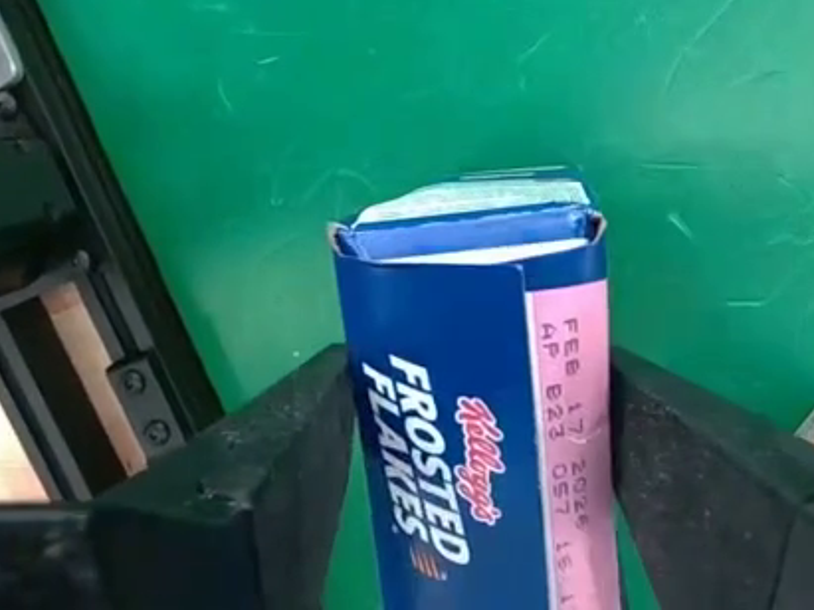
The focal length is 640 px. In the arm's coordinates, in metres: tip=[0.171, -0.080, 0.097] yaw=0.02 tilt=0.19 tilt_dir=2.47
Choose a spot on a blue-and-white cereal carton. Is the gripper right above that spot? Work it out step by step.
Blue-and-white cereal carton: at (470, 391)
Where the gripper would land: (476, 371)
Gap right in the image: about 0.000 m
Gap up in the image: about 0.005 m (measured in the arm's xy plane; from this camera angle, the point appears below the landing spot)
Image right, in the arm's axes = (cos(yaw), sin(yaw)) = (cos(0.02), sin(0.02)) = (1.000, 0.020)
Image up, in the arm's axes = (-sin(yaw), cos(yaw)) = (-0.020, 1.000)
Move = gap right * image right + gap up * image up = 0.000 * (1.000, 0.020) + 0.005 * (-0.020, 1.000) = (0.000, 0.005) m
Target = tip + move = (0.171, -0.080) + (0.000, 0.005) = (0.171, -0.075) m
Length of the move = sqrt(0.000^2 + 0.005^2) = 0.005 m
Lined up (within 0.02 m)? 0.005 < 0.02, so yes
